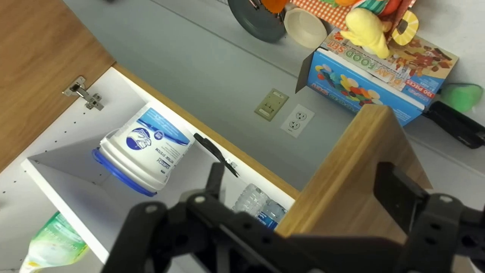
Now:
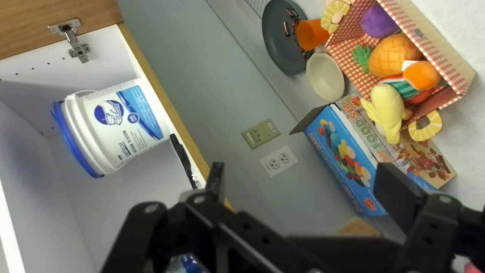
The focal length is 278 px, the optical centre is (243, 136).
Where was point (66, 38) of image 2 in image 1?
[79, 96]
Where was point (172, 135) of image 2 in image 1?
[195, 135]
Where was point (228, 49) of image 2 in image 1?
[211, 45]
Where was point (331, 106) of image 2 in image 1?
[318, 50]
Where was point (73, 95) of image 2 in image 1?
[105, 138]
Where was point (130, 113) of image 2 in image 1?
[154, 132]
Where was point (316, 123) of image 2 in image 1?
[313, 72]
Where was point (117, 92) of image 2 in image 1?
[137, 120]
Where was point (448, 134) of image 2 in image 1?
[433, 26]
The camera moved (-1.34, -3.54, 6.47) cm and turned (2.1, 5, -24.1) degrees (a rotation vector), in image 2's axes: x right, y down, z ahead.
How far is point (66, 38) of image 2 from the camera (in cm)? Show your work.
Match in image 1: (79, 96)
Lens distortion: small
Without the rotation = (79, 96) rotated by (-2.1, -5, 24.1) degrees = (78, 33)
Parallax in x = 78 - 66 = 12 px
Pixels from centre = 78 - 243 = -165 px
Depth = (focal length * move right - pixels from centre * move ahead) / parallax = (278 * (-1.34) - (-165) * 6.47) / 12 = (-372.52 - (-1067.55)) / 12 = 695.03 / 12 = 57.9 cm
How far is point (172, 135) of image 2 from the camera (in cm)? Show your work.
Match in image 1: (195, 135)
Lens distortion: small
Without the rotation = (195, 135) rotated by (-2.1, -5, 24.1) degrees = (173, 120)
Parallax in y = 120 - 135 = -15 px
Pixels from centre = 120 - 136 = -16 px
Depth = (focal length * move down - pixels from centre * move ahead) / parallax = (278 * (-3.54) - (-16) * 6.47) / (-15) = (-984.12 - (-103.52)) / (-15) = -880.6 / (-15) = 58.7 cm
